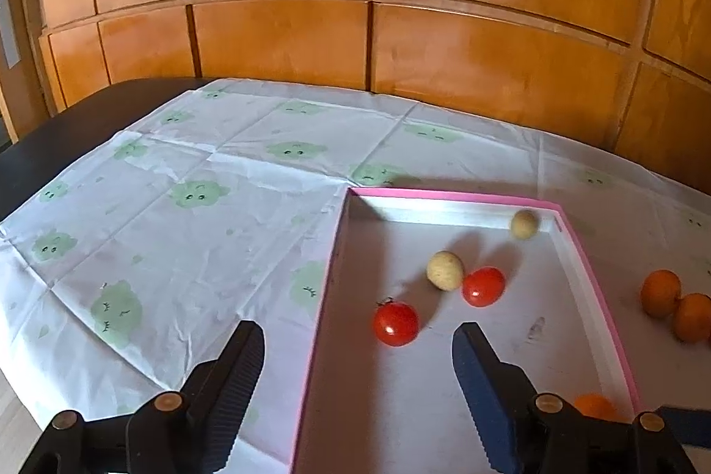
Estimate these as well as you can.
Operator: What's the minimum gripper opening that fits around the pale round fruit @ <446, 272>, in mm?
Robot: 26 millimetres
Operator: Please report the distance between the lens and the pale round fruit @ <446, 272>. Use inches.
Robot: 9.6 inches
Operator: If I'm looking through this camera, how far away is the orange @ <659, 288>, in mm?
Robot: 224 millimetres
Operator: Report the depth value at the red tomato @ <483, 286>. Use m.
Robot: 0.234 metres
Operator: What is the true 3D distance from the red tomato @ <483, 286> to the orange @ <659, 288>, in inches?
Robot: 6.3 inches
